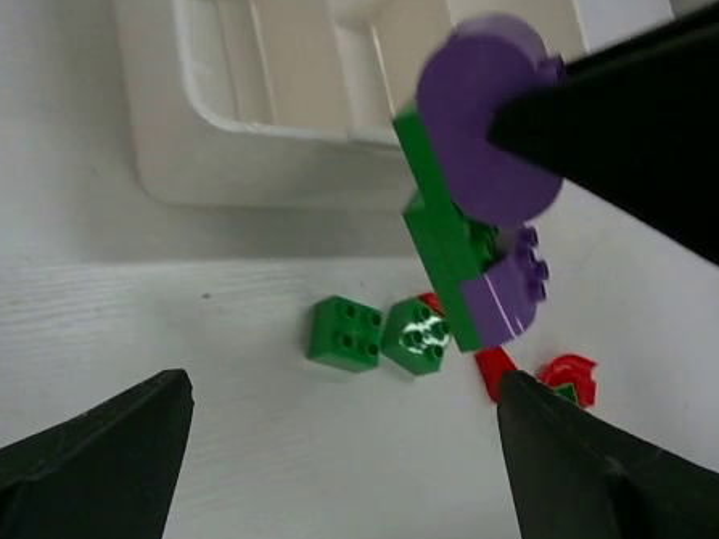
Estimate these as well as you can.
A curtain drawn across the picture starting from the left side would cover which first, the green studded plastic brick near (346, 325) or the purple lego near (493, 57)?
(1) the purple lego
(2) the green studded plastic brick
(2)
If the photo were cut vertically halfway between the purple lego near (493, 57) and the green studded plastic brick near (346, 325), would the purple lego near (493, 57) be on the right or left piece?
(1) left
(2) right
(2)
